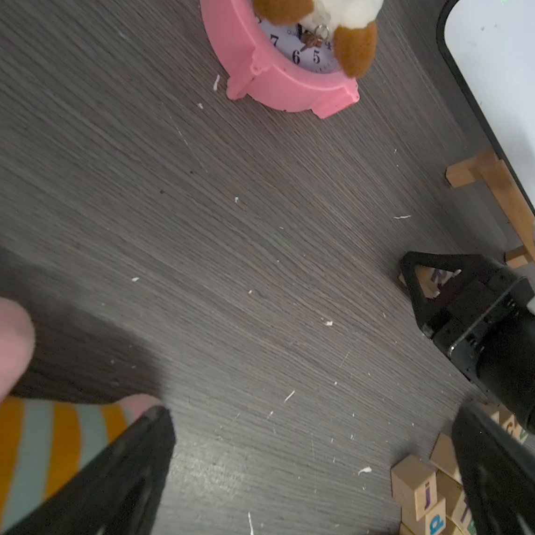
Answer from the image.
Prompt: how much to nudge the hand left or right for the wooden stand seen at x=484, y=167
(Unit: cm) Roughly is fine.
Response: I'd say 16 cm right.

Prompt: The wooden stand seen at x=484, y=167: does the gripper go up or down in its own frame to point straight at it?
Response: It's up.

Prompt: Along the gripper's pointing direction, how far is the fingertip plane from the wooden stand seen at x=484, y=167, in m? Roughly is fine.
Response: 0.22 m in the pointing direction.

